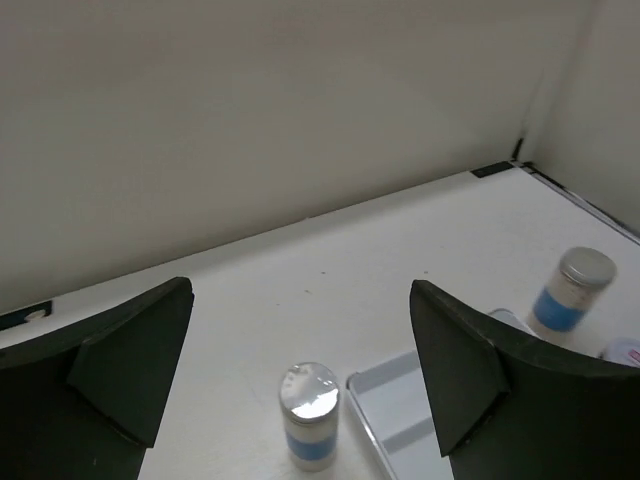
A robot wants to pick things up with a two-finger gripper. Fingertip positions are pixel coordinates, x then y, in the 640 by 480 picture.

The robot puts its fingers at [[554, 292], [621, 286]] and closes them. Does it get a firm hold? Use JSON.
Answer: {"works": true}

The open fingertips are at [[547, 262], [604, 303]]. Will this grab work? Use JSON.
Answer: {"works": true}

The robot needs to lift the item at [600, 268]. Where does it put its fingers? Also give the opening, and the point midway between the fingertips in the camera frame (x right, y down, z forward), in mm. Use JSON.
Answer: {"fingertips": [[547, 262], [614, 296]], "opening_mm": 81, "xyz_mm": [342, 45, 496]}

